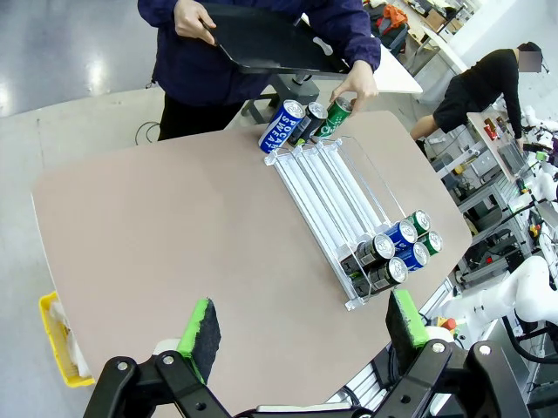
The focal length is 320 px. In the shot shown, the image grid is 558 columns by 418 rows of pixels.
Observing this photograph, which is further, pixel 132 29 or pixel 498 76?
pixel 132 29

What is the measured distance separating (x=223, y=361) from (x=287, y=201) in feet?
1.174

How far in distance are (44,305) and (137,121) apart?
3.752 feet

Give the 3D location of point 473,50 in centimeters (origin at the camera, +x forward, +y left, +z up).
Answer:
(272.9, -218.5, 181.3)

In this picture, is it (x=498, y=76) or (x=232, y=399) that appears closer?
(x=232, y=399)

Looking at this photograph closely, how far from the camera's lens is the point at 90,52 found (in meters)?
1.697

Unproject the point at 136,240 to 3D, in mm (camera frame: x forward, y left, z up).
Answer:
(496, 240, -48)

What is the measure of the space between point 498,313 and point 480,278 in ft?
6.010

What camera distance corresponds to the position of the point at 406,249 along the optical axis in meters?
0.604

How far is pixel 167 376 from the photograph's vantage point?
0.316 ft

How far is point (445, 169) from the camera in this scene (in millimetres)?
1993

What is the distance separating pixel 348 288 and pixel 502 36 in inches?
143.40

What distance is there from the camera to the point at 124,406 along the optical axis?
0.085 m

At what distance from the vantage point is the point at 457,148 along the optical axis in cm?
289.7

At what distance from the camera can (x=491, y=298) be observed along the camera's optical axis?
81.8 centimetres

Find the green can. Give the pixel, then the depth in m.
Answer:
[336,116], 0.734 m

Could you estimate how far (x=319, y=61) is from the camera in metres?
0.745

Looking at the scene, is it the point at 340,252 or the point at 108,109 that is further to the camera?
the point at 108,109
